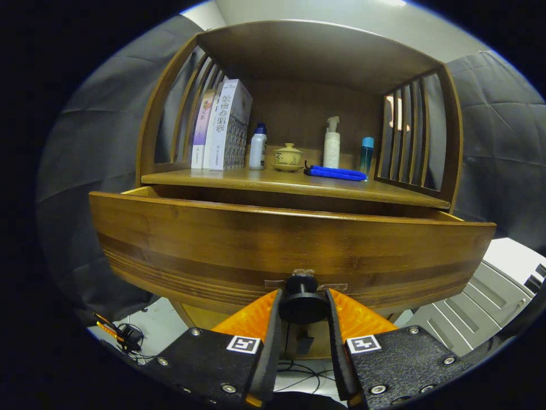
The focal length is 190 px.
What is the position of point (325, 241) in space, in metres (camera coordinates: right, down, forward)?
(0.038, 0.031, 0.132)

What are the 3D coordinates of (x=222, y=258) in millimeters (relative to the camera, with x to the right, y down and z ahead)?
(-43, 49, 143)

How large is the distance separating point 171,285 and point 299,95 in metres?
0.628

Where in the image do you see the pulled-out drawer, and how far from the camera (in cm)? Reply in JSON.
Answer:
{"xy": [287, 245], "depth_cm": 13.5}

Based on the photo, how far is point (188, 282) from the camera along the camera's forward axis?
154 millimetres

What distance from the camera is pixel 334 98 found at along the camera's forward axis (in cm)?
48.9

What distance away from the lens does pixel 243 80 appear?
49.3cm

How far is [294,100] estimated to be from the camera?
1.655 ft

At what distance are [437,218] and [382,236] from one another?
8.06 inches

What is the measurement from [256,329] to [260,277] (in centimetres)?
6.3

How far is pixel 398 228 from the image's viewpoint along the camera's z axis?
4.85 inches

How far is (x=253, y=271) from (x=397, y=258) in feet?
0.412

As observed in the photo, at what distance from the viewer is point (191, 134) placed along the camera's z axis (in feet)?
1.238

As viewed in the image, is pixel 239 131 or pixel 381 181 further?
pixel 381 181

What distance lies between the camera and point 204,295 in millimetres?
155

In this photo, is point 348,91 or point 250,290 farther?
point 348,91

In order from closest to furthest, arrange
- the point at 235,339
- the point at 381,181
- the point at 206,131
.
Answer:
the point at 235,339, the point at 206,131, the point at 381,181

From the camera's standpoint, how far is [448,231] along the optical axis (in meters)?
0.117
